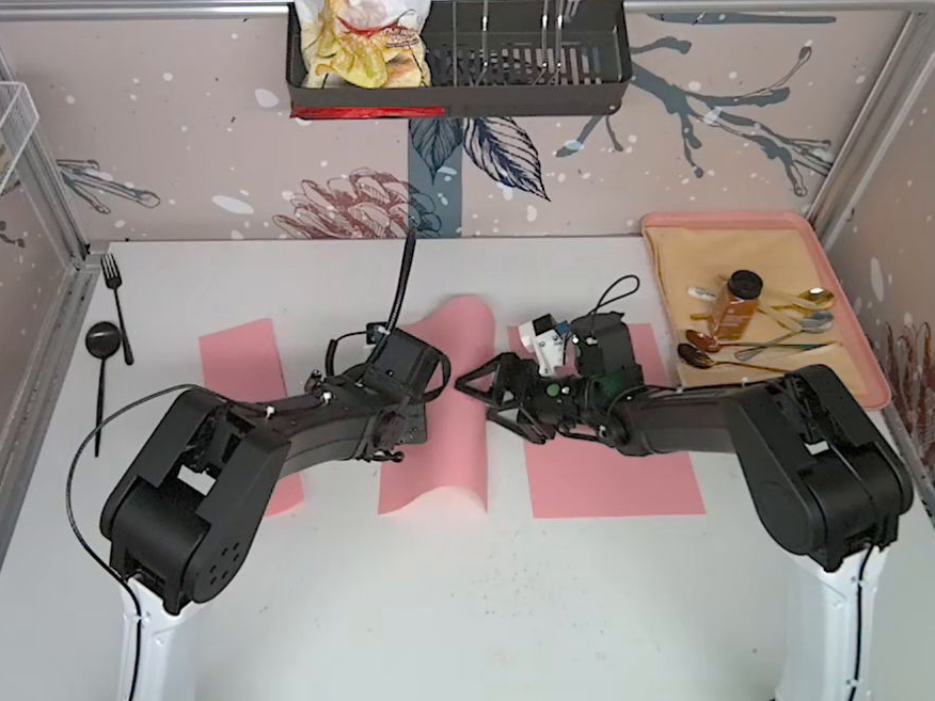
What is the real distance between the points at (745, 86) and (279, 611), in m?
0.932
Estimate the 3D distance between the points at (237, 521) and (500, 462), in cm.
52.5
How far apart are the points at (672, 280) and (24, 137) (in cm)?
90.5
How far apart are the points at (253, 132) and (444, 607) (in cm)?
70.0
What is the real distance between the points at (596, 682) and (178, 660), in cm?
47.1
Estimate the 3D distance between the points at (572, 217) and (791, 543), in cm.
75.9
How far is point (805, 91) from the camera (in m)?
1.108
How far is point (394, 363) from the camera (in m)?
0.819
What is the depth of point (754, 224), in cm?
124.7
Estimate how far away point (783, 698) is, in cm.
66.5
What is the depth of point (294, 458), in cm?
56.4
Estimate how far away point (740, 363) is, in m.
1.072
